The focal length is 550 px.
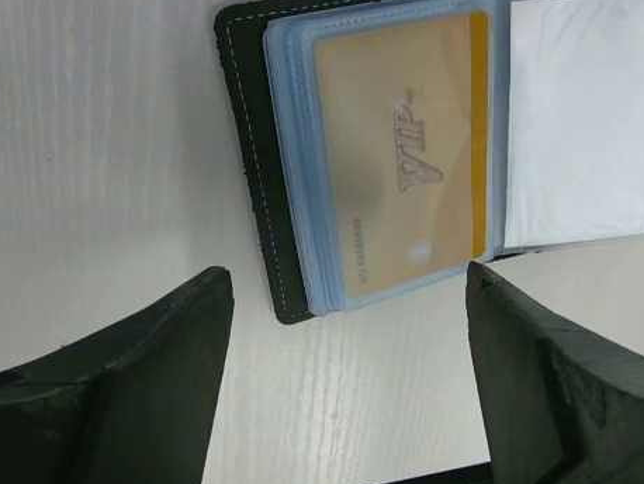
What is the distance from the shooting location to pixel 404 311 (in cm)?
20.8

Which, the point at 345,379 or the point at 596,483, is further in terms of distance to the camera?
the point at 345,379

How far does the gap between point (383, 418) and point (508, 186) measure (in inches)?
4.35

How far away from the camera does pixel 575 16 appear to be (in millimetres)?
161

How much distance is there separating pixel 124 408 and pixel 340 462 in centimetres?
17.4

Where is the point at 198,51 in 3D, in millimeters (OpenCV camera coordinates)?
(-32, -50, 143)

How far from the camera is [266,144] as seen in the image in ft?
0.504

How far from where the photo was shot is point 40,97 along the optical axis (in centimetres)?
13.7

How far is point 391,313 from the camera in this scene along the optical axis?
8.12 inches

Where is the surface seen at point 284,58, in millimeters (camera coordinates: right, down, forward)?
(-10, -48, 142)

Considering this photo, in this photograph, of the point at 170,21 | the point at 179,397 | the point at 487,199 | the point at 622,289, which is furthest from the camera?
the point at 622,289

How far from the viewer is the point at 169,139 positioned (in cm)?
15.2

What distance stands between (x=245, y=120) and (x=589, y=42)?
0.359 ft

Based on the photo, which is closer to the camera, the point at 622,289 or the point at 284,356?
the point at 284,356

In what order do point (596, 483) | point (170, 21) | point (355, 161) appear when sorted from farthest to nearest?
1. point (355, 161)
2. point (170, 21)
3. point (596, 483)

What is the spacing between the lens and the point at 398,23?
14.5cm

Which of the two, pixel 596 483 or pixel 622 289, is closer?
pixel 596 483

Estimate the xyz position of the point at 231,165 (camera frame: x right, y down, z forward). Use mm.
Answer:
(-26, -22, 161)

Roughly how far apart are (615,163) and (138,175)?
155 mm

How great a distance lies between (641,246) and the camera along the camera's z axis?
23.4 cm

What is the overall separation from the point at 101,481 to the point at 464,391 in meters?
0.192

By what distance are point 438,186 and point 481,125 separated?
0.023 metres

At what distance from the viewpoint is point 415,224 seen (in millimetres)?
179
